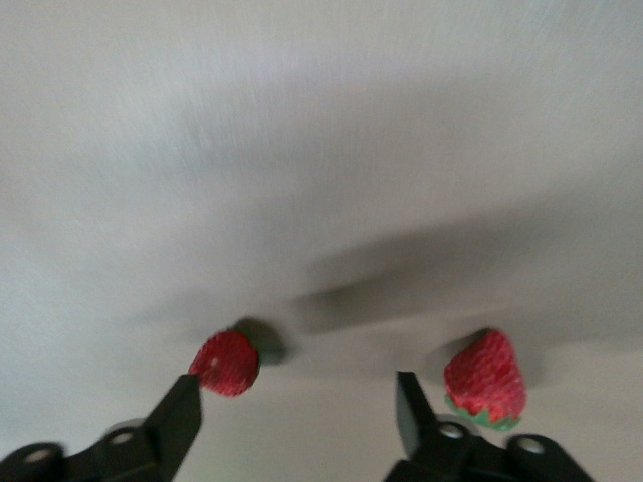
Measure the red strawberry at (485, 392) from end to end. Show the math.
Actual span ≈ 3.5 cm
Endpoints: (471, 346), (496, 428)
Span in the image = √((496 − 471)² + (428 − 346)²) = 86 px
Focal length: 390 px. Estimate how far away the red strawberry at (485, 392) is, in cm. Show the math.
Depth = focal length × actual span ÷ span in the image = 390 × 3.5 ÷ 86 = 15.9 cm
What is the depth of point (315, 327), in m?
0.192
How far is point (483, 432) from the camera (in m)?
0.187
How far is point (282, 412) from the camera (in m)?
0.227
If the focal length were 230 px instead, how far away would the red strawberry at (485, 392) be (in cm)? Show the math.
Depth = focal length × actual span ÷ span in the image = 230 × 3.5 ÷ 86 = 9.4 cm
